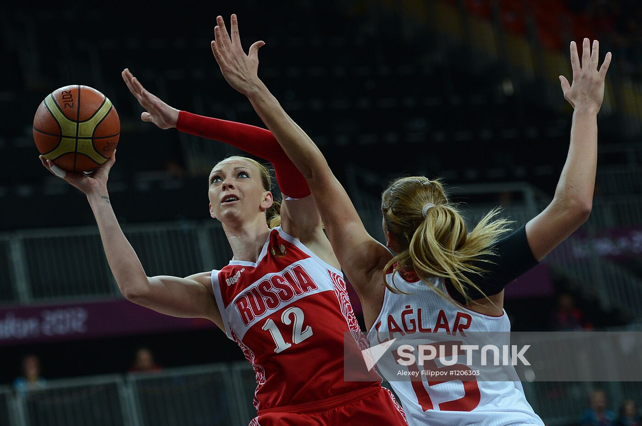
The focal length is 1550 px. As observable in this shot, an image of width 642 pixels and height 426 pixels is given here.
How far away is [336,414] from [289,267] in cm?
84

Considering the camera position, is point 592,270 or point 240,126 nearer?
point 240,126

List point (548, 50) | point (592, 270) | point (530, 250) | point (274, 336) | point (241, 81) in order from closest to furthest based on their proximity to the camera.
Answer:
point (530, 250), point (241, 81), point (274, 336), point (592, 270), point (548, 50)

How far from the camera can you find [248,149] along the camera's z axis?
23.6 ft

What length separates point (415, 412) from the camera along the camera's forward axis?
5.60m

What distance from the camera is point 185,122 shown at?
23.7 ft

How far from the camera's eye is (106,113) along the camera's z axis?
776 centimetres

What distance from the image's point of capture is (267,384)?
7.58m

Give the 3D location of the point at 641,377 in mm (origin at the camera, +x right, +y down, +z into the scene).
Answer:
(4234, 2173, 20484)

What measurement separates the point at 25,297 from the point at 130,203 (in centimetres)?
269

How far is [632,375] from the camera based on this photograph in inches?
800

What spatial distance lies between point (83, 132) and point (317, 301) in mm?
1401

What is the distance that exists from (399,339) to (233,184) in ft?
8.74

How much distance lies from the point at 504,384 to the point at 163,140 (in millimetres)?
18986

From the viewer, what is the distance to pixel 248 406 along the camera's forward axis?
18.2 m

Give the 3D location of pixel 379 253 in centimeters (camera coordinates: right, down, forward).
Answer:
(22, 15, 587)

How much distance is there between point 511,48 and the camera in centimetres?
3278

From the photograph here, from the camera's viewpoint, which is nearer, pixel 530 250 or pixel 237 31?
pixel 530 250

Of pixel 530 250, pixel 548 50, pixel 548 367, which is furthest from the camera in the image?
pixel 548 50

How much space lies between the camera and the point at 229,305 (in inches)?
306

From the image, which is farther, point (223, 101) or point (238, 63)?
point (223, 101)

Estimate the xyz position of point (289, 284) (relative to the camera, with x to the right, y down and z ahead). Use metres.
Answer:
(-0.16, 0.36, 7.67)

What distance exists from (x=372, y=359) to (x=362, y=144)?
760 inches
